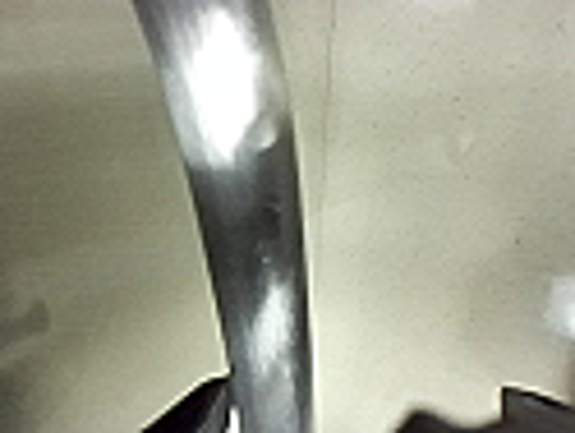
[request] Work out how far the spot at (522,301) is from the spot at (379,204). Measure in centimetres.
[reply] 31.4 cm.
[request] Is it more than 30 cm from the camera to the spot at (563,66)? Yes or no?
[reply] Yes.
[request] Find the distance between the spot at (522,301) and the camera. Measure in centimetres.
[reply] 74.7 cm.
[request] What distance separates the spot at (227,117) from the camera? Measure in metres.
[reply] 0.115 m.
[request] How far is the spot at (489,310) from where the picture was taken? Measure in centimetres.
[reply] 77.4 cm.
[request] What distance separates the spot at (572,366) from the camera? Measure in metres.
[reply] 0.752 m.
